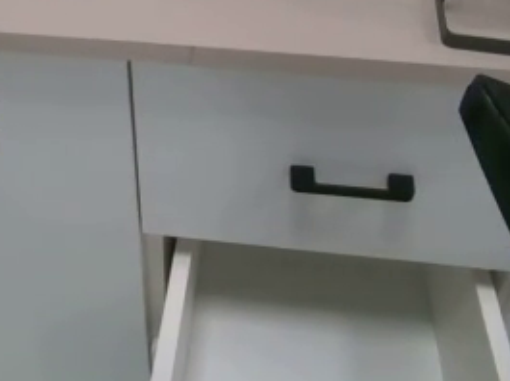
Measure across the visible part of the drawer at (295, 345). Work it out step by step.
Physical size ≈ 31.7 cm
Edges: (158, 345), (509, 345)
Size in the image = 509 − 158 = 351 px
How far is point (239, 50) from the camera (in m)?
0.435
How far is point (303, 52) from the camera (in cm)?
43.3
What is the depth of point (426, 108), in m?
0.467
